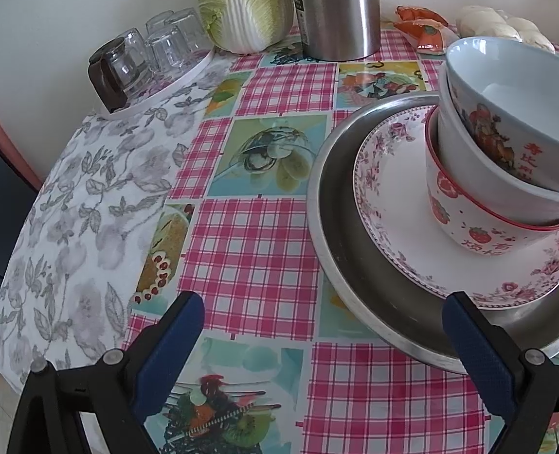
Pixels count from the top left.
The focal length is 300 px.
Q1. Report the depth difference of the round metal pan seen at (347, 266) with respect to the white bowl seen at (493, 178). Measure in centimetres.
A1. Approximately 6.2 centimetres

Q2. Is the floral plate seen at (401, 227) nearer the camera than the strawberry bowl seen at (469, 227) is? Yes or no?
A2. No

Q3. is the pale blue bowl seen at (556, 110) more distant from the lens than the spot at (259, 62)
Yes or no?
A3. No

